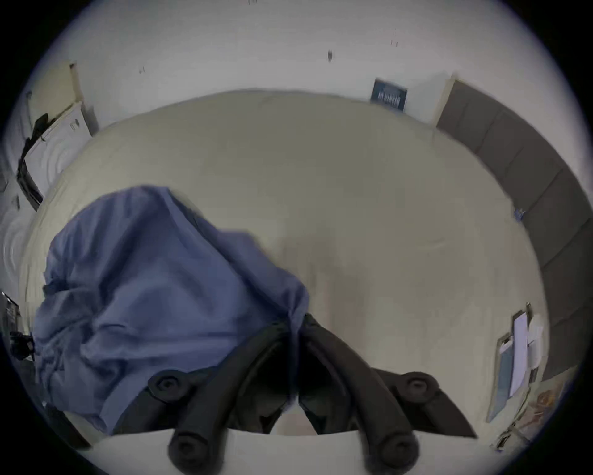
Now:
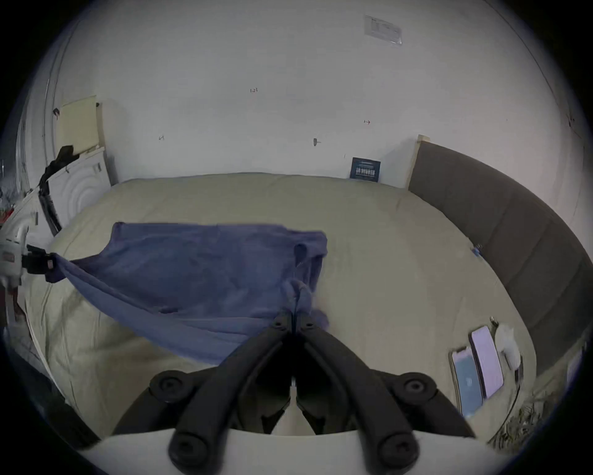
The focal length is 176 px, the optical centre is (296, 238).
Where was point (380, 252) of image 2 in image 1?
[431, 186]
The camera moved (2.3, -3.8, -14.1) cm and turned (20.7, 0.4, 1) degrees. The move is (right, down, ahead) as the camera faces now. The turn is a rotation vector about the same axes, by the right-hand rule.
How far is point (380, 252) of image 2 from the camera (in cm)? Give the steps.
In image 1: (431, 186)
Lens distortion: too large to triangulate
Depth ~ 38.8 cm
